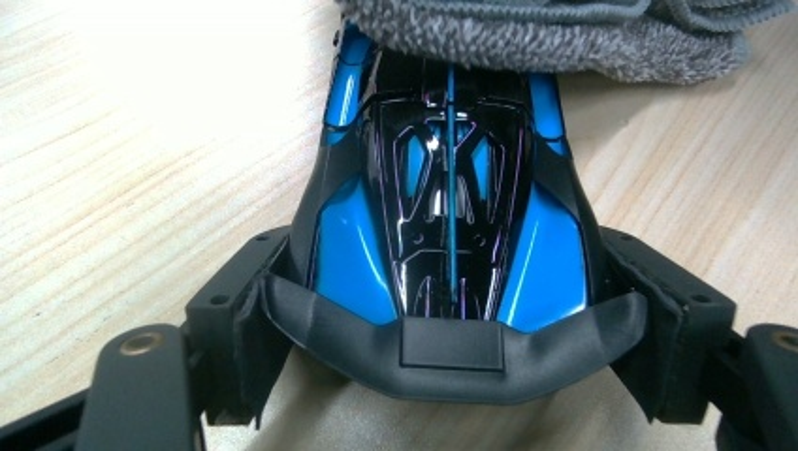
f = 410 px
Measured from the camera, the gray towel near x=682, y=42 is thirteen centimetres away.
